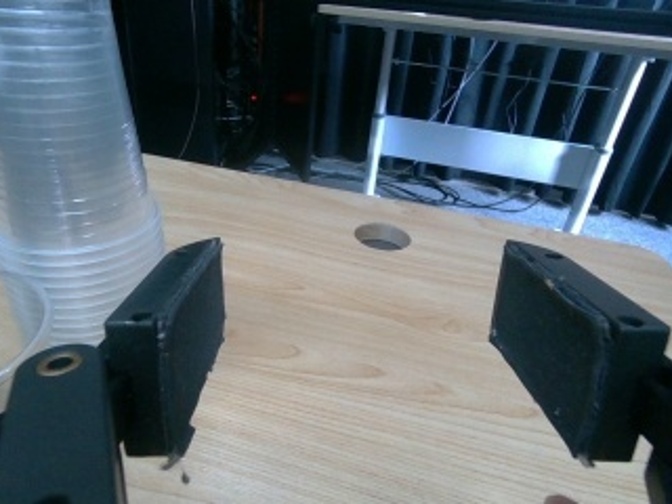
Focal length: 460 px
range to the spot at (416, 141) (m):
1.66
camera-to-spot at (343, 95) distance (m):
2.14
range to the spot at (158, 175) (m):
0.48
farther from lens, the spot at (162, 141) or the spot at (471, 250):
spot at (162, 141)
